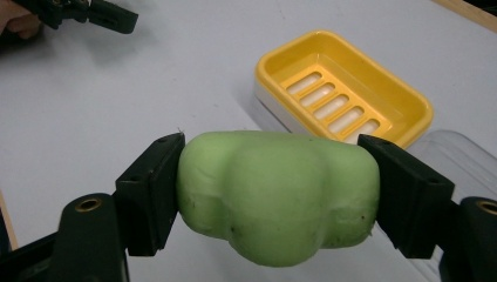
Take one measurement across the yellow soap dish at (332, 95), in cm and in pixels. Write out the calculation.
Real size ≈ 13.0 cm
Opposite edges: (270, 51), (405, 147)
Size in pixels = √((405 − 270)² + (147 − 51)²) = 166 px
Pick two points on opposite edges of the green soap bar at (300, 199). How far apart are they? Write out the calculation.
Real size ≈ 6.1 cm
Opposite edges: (178, 199), (378, 199)
Size in pixels = 378 − 178 = 200 px
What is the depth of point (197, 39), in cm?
28.5
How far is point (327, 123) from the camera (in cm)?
22.0
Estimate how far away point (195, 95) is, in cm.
24.3
